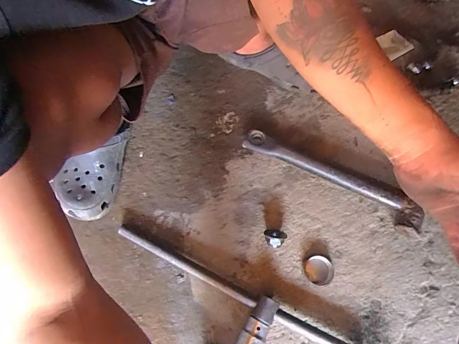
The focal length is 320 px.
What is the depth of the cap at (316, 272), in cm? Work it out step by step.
Edges: (302, 270), (334, 270)
Real size ≈ 5.5 cm
Size in pixels = 334 − 302 = 32 px
Depth = focal length × real size / size in pixels = 320 × 5.5 / 32 = 55.0 cm
